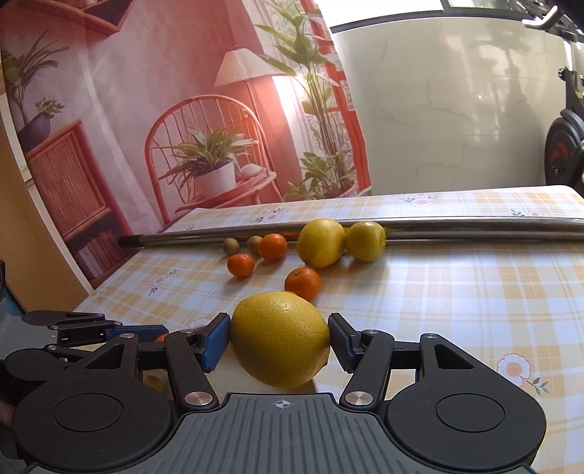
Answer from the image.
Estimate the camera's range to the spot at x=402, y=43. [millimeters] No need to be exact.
About 873mm.
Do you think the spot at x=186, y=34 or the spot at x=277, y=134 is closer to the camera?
The spot at x=186, y=34.
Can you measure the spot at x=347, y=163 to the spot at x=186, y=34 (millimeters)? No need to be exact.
About 831mm.
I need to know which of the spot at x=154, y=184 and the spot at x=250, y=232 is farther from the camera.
The spot at x=154, y=184.
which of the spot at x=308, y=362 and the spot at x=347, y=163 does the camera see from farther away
The spot at x=347, y=163.
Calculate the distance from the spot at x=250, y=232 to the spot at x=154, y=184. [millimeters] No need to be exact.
About 497mm.
